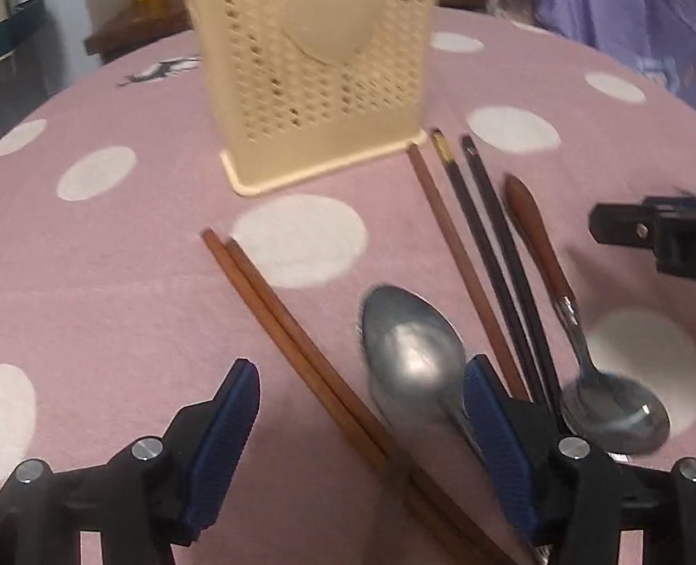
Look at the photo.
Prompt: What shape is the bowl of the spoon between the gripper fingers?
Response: A rounded oval

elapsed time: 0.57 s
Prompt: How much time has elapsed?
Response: The elapsed time is 0.57 s.

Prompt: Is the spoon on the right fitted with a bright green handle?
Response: No, its handle is reddish-brown.

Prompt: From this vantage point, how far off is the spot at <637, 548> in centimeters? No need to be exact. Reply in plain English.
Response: The spot at <637, 548> is at a depth of 11 centimetres.

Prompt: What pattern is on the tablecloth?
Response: It has large white dots on a pink background.

